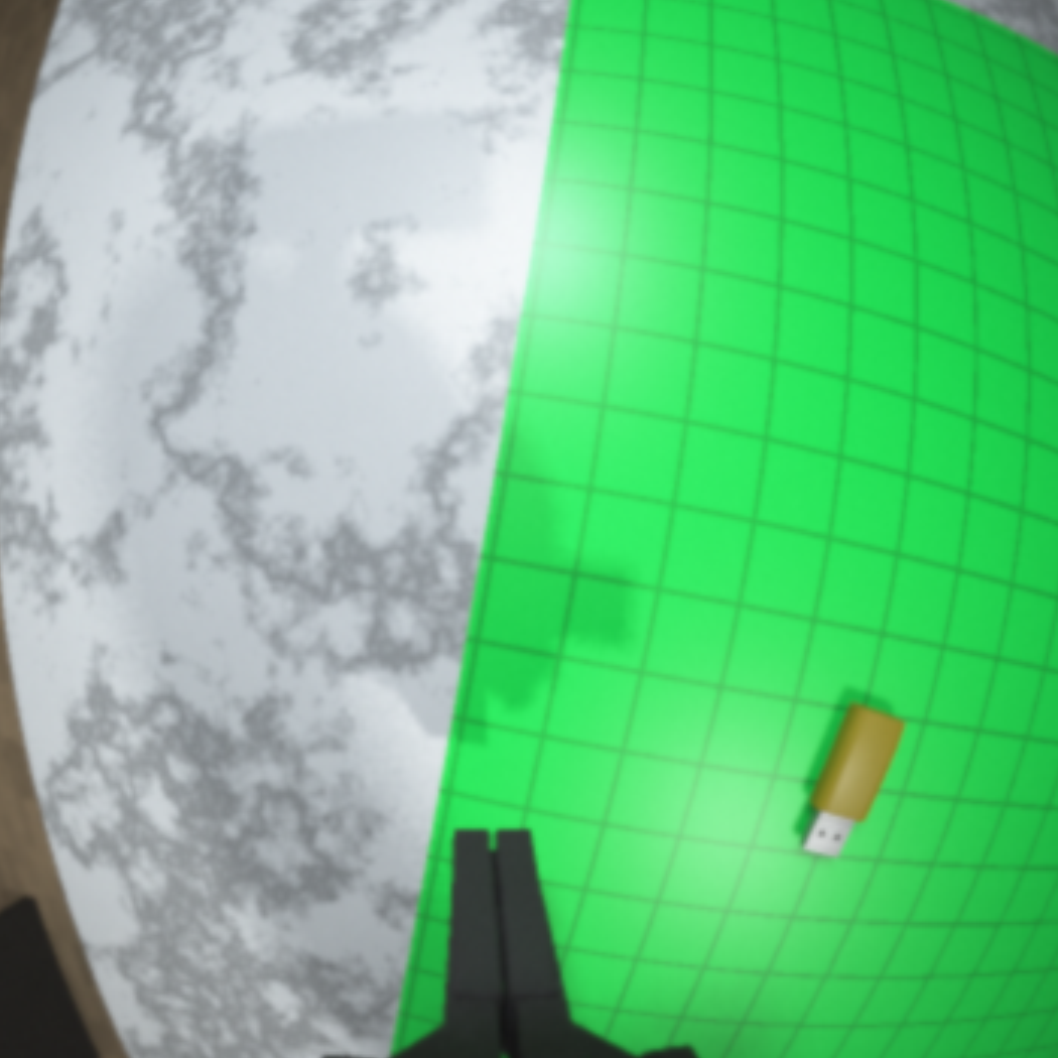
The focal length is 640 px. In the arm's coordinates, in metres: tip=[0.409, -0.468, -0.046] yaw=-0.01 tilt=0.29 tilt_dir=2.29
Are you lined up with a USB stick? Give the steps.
USB stick: at (850, 778)
Where the gripper would land: (512, 784)
Gap right in the image ≈ 0.090 m
Gap up in the image ≈ 0.008 m
Image right, in the arm's axes = (cos(yaw), sin(yaw)) = (cos(-0.01), sin(-0.01)) = (1.000, -0.010)
Image up, in the arm's axes = (-sin(yaw), cos(yaw)) = (0.010, 1.000)
Move = gap right · image right + gap up · image up = 0.090 · (1.000, -0.010) + 0.008 · (0.010, 1.000) = (0.090, 0.007) m
Goal = tip + move = (0.409, -0.468) + (0.090, 0.007) = (0.499, -0.461) m
Distance to move = √(0.090² + 0.007²) = 0.090 m
Lined up (within 0.02 m)? 0.090 ≥ 0.02, so no
